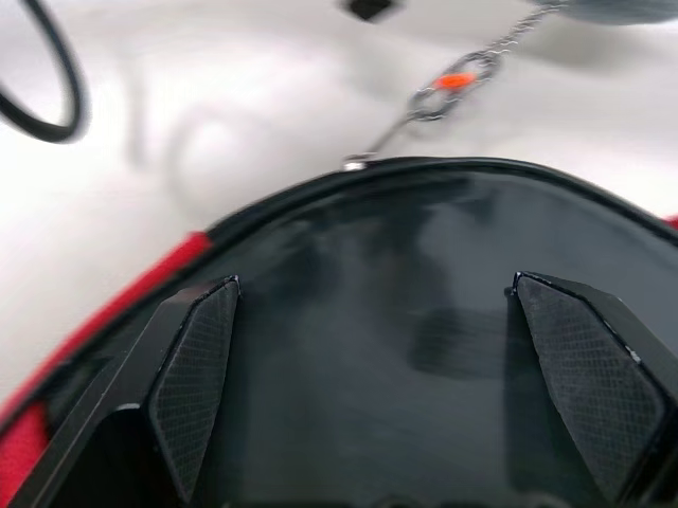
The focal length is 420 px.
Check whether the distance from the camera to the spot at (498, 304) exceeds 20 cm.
no
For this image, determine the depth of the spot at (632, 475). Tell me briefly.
Its depth is about 6.2 cm.
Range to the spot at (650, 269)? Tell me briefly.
It's 10.9 cm away.
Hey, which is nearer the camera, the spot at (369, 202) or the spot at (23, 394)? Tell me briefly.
Pretty sure it's the spot at (23, 394).
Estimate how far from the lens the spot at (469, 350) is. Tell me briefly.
It's roughly 9.7 cm from the lens.
